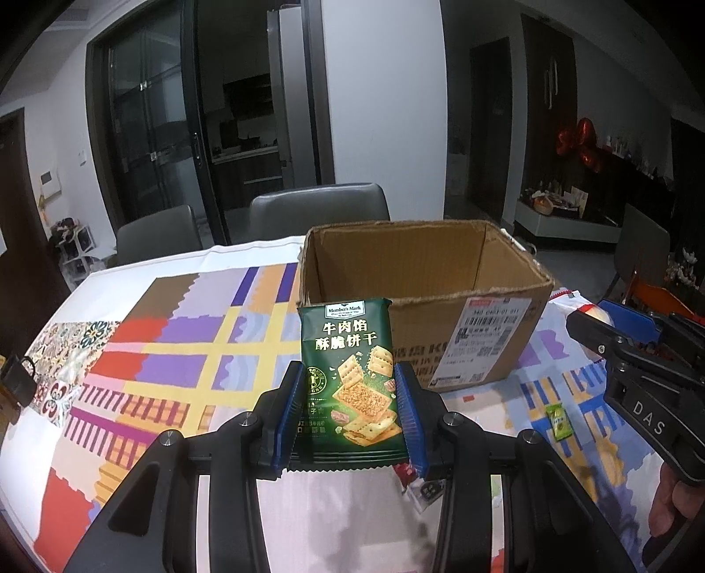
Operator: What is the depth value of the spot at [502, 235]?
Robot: 0.29m.
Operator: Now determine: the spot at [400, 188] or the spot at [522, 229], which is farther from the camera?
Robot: The spot at [522, 229].
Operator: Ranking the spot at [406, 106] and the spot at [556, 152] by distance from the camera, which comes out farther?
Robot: The spot at [556, 152].
